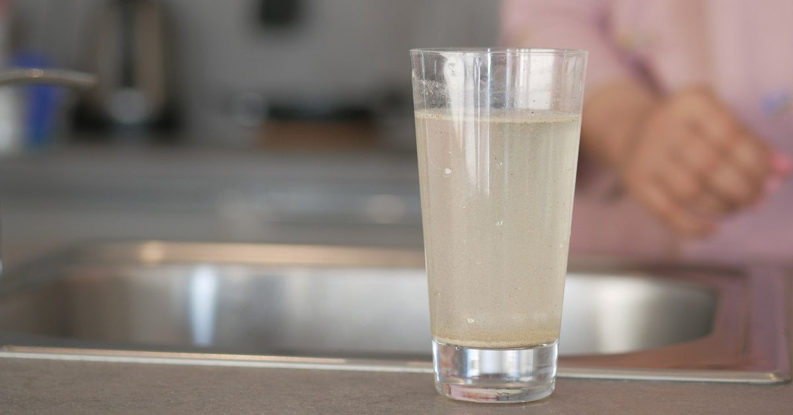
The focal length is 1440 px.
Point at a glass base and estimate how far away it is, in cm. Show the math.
Position in the image: (494, 372)
Endpoints: (435, 372), (554, 374)
Span in pixels = √((554 - 435)² + (374 - 372)²) = 119 px
Actual span ≈ 5.2 cm
Depth = focal length · actual span / span in pixels = 1440 · 5.2 / 119 = 62.9 cm
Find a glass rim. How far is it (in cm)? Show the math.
Position in the image: (499, 50)
Endpoints: (410, 50), (586, 51)
Span in pixels = √((586 - 410)² + (51 - 50)²) = 176 px
Actual span ≈ 7.5 cm
Depth = focal length · actual span / span in pixels = 1440 · 7.5 / 176 = 61.4 cm
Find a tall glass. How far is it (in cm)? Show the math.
Position in the image: (496, 213)
Endpoints: (494, 400), (499, 51)
Span in pixels = √((499 - 494)² + (400 - 51)²) = 349 px
Actual span ≈ 15.1 cm
Depth = focal length · actual span / span in pixels = 1440 · 15.1 / 349 = 62.3 cm
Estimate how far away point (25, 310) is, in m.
0.90
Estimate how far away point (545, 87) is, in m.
0.61
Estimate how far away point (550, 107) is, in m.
0.62
